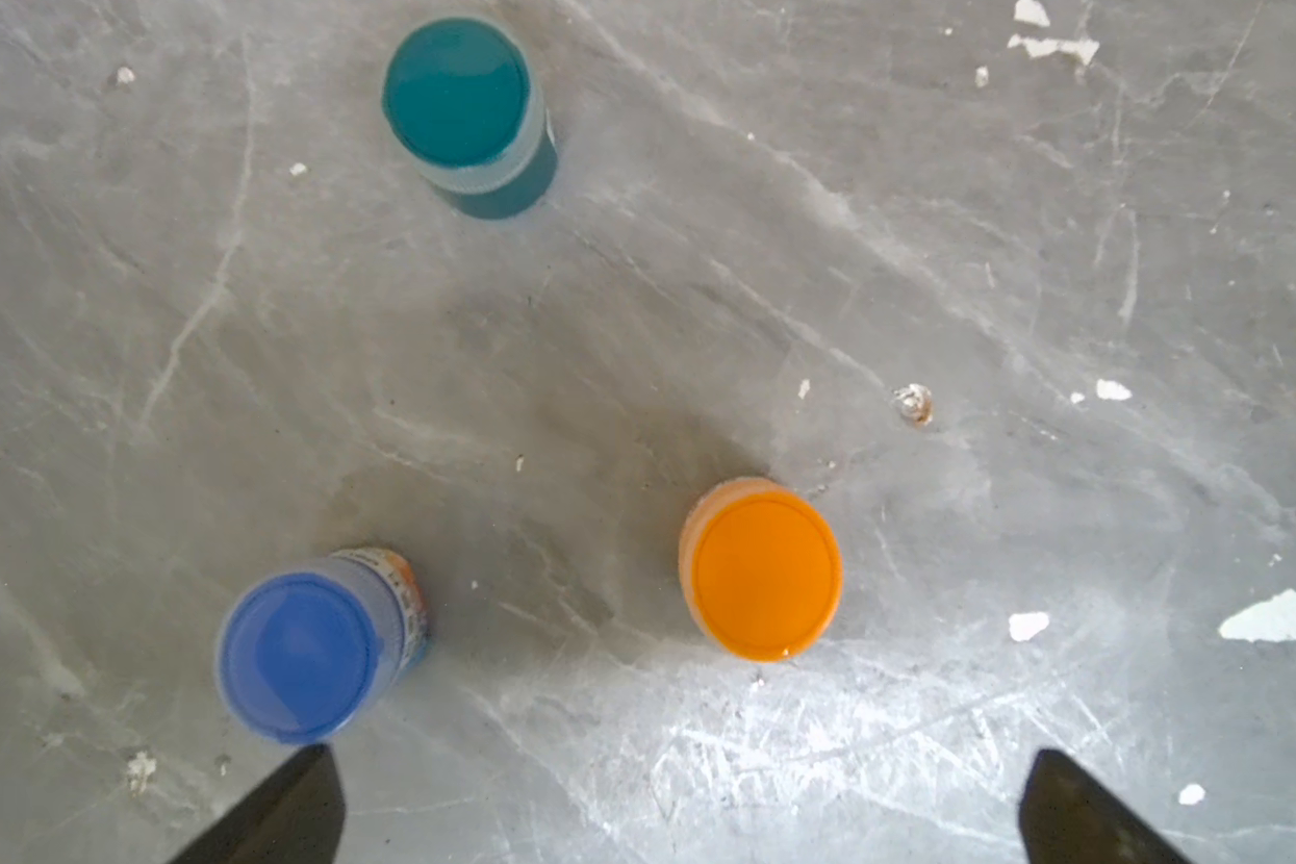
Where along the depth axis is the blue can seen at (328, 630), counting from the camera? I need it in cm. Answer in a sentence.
The blue can seen at (328, 630) is at a depth of 14.1 cm.
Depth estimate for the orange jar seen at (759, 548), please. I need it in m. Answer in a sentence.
The orange jar seen at (759, 548) appears at a camera distance of 0.143 m.
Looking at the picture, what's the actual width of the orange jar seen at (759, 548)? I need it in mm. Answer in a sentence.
Side to side, the width of the orange jar seen at (759, 548) is about 35 mm.
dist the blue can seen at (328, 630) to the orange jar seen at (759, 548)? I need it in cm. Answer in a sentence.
Measured point to point, the blue can seen at (328, 630) and the orange jar seen at (759, 548) are 8.9 cm apart.
